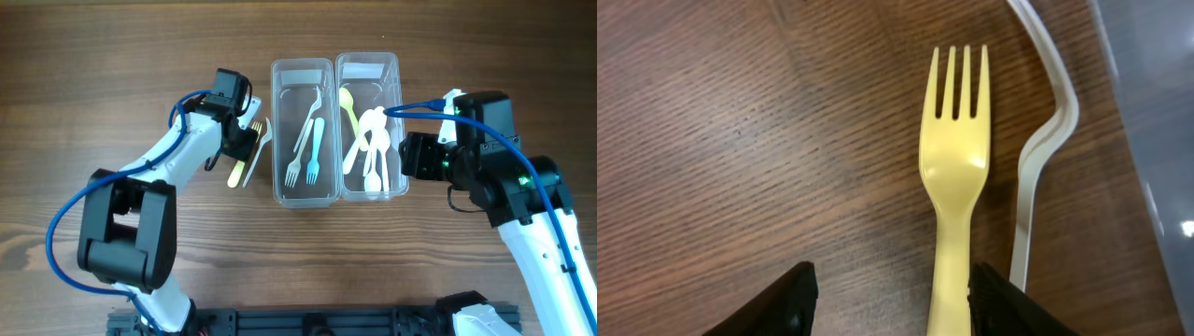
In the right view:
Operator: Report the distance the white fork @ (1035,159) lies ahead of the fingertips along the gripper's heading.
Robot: 32 mm
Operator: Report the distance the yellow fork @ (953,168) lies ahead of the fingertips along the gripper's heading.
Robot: 28 mm
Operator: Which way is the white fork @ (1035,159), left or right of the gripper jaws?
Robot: right
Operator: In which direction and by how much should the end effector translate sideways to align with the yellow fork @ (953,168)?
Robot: 22 mm right
